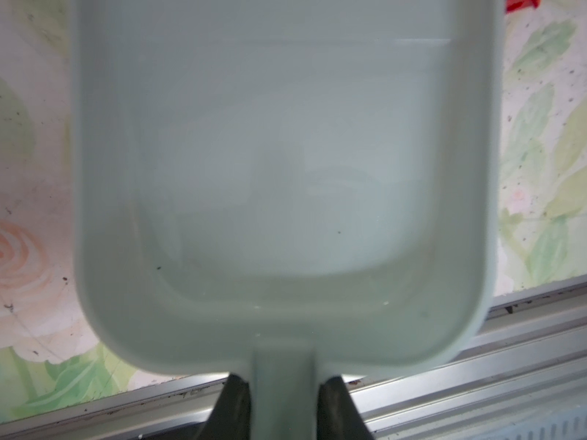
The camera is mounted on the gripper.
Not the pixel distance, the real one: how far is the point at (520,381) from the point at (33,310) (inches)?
Around 13.8 inches, point to point.
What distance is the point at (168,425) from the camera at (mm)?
I'd say 184 millimetres.
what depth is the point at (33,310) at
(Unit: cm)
Close to 14.1 centimetres.
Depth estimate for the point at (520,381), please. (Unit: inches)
Roughly 8.3 inches.
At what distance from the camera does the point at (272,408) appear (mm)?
70 millimetres, roughly.
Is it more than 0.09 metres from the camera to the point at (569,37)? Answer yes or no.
yes
